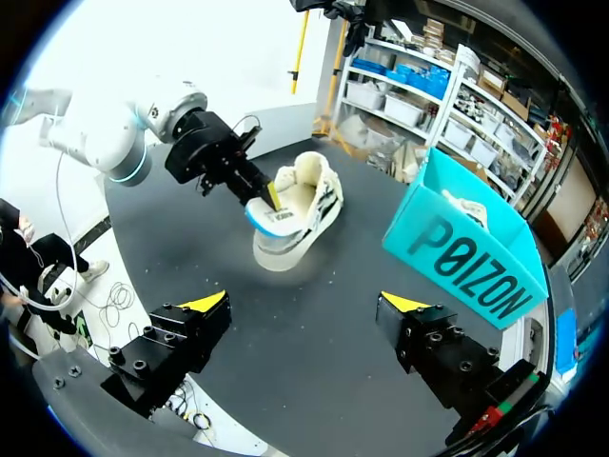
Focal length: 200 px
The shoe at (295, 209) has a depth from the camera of 30.4 cm.
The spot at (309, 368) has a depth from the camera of 21.5 cm.
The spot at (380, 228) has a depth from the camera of 41.3 cm.
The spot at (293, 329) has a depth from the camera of 25.1 cm.
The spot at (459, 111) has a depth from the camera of 126.4 cm.
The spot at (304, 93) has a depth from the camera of 188.8 cm.
